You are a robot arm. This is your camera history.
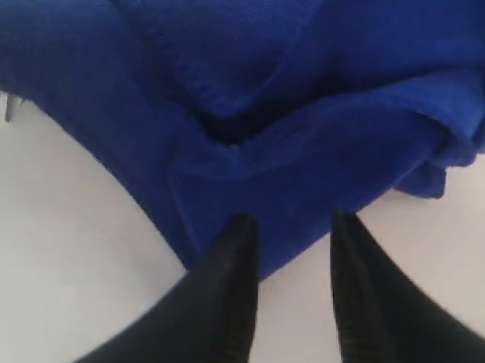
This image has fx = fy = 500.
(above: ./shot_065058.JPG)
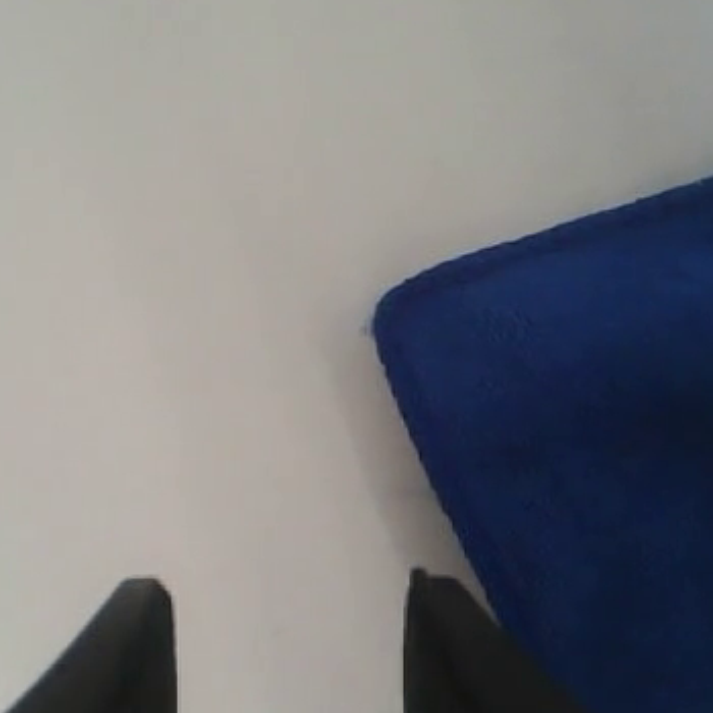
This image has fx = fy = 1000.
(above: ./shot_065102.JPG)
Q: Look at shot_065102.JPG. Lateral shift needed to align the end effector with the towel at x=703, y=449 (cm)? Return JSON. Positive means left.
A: {"left_cm": -8}
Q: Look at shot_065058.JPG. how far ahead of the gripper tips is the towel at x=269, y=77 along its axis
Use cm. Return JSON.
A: {"result_cm": 7}
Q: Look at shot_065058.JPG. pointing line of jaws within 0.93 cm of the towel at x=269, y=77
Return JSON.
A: {"result": false}
